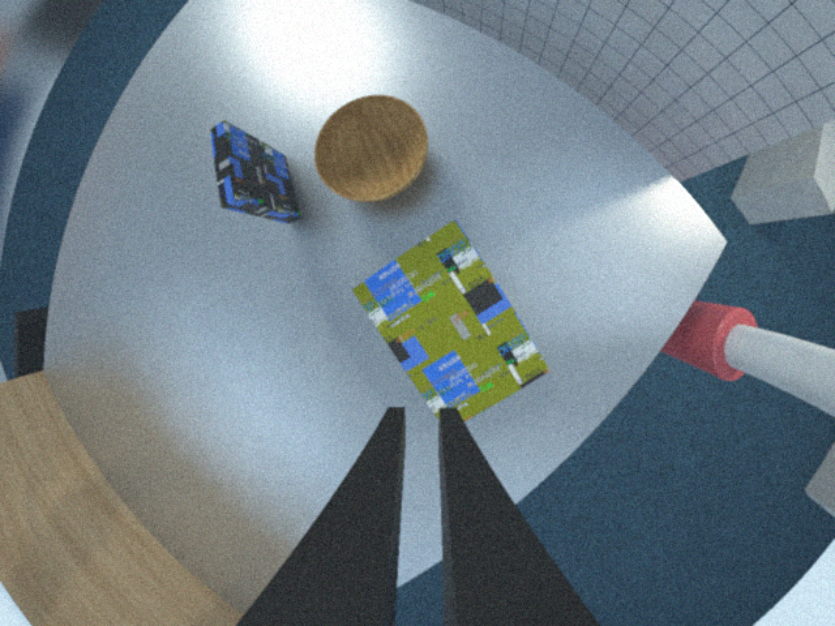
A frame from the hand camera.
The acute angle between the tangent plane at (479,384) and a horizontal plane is 0 deg.
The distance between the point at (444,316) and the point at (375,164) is 0.172 m.
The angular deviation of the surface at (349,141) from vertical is 43 deg.
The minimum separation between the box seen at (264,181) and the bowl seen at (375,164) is 0.050 m.
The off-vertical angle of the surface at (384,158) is 90 deg.
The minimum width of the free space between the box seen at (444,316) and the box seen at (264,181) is 0.105 m.
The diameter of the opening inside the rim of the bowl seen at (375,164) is 0.105 m.
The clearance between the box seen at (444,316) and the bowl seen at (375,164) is 0.048 m.
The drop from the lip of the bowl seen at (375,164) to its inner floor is 0.046 m.
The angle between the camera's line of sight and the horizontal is 80 deg.
